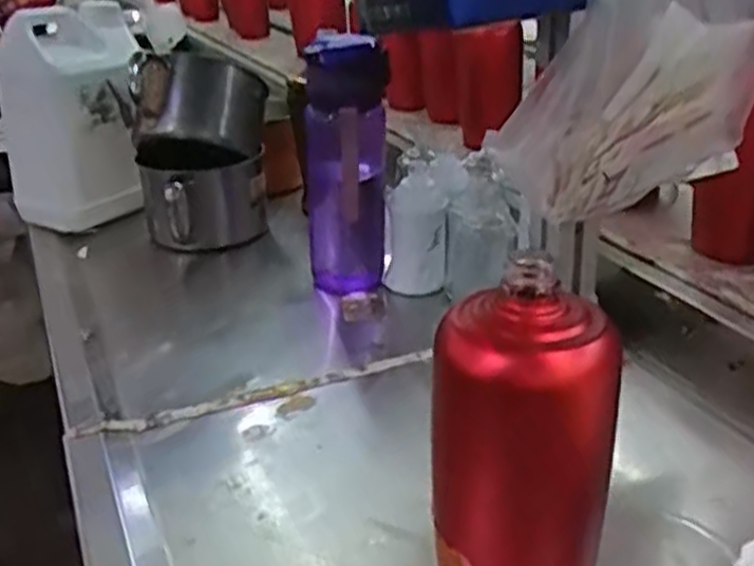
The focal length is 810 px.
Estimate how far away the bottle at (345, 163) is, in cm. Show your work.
Edges: (345, 33), (345, 294)
Real size ≈ 23.7 cm
Apparent size = 294 - 33 = 261 px
Distance = focal length · real size / apparent size = 810 · 23.7 / 261 = 73.6 cm
